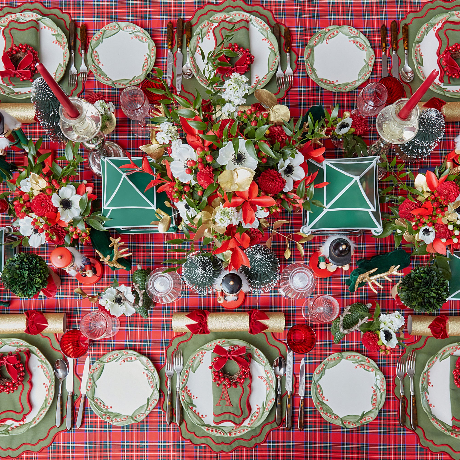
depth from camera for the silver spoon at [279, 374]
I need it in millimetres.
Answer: 1432 mm
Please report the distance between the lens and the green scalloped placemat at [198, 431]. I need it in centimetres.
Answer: 142.8 cm
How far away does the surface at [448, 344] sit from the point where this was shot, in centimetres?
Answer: 142.5 cm
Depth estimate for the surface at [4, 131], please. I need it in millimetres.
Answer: 1405 mm
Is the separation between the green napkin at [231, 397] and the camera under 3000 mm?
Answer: yes
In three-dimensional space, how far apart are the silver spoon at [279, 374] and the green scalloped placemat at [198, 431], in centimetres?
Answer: 29.0 cm
